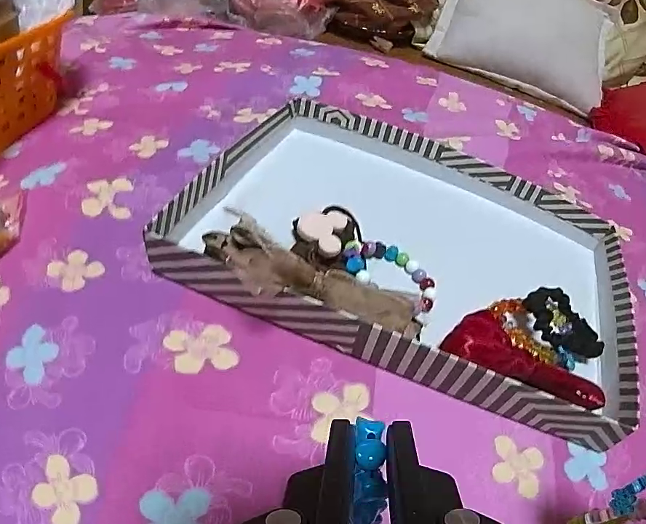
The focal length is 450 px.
camera range to the surface at 257,200 = 14 inches
camera range to the red bow at 518,355 = 10 inches
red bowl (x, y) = Not found
estimated depth of the surface at 351,304 = 10 inches
striped box pixel = 488,396
